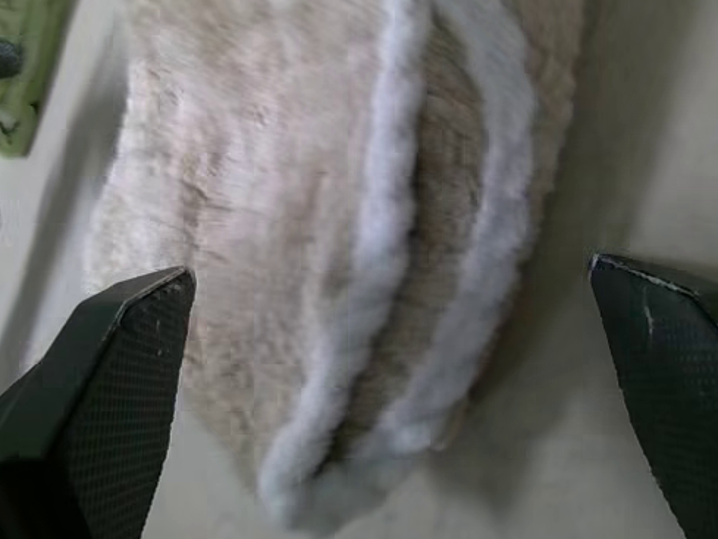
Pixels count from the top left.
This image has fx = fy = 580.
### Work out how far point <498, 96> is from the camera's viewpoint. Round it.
4 in

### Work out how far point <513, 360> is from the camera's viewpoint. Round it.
4 in

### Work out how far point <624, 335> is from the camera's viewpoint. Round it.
3 in

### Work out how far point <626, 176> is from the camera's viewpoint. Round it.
4 in

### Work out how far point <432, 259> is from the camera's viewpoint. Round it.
4 in

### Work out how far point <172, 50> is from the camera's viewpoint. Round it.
6 in

